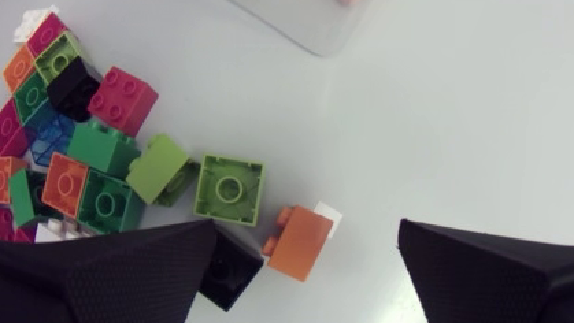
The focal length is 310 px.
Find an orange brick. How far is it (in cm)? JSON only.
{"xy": [291, 251], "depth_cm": 13.2}
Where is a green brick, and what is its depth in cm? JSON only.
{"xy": [230, 181], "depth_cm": 15.0}
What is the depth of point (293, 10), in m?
0.19
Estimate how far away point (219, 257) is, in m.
0.14
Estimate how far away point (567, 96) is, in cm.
20.7
